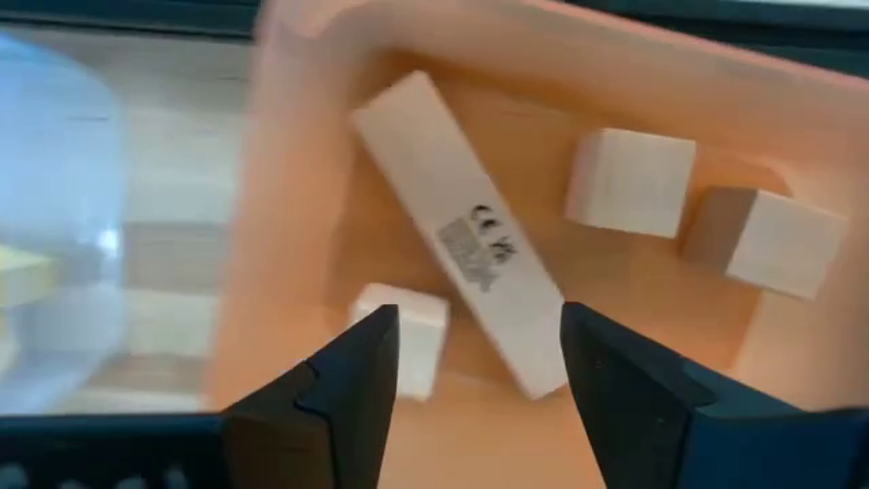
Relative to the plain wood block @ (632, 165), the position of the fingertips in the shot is lower.
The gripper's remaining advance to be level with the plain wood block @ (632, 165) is 0.048 m.
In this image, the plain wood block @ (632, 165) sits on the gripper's right.
